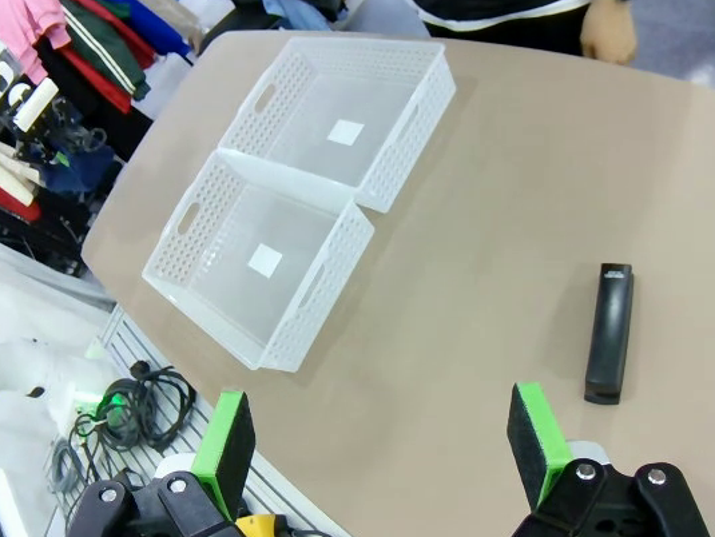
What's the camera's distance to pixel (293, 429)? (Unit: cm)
Its depth is about 52.0 cm.

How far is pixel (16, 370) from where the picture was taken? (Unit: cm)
73.7 cm.

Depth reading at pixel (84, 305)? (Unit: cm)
It's roughly 205.0 cm from the lens.

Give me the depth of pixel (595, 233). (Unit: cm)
Around 43.0 cm.

